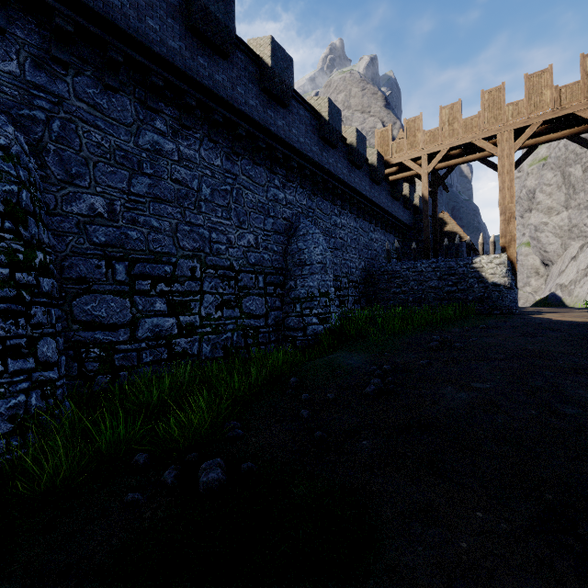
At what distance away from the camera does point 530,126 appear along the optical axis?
49.0 feet

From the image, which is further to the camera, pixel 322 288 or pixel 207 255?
pixel 322 288

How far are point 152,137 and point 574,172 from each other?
54150 millimetres

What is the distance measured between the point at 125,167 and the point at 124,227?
1515 millimetres

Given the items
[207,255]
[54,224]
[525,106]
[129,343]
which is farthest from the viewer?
[525,106]

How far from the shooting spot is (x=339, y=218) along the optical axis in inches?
647

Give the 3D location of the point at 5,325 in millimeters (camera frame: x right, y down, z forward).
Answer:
(-4392, 482, 4469)

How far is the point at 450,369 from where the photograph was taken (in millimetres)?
7016

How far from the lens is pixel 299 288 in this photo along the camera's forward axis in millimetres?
12148

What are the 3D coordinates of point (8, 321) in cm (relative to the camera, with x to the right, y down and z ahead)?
(-439, 42, 452)

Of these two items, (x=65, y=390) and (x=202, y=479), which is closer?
(x=202, y=479)

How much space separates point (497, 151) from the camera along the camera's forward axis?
1574 cm

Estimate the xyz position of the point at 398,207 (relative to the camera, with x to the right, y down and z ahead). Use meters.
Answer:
(8.25, -6.87, 23.27)

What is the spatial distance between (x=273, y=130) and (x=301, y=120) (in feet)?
7.89

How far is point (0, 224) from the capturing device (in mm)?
4582

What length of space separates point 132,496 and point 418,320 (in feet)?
38.0

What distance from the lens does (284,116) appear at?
38.8 feet

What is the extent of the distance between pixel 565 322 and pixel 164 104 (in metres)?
15.3

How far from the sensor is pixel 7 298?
4.58 m

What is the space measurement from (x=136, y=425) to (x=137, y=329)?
2.91 metres

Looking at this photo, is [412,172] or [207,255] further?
[412,172]

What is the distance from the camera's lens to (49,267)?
18.1 feet

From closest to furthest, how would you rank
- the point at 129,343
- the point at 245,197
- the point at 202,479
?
the point at 202,479 < the point at 129,343 < the point at 245,197
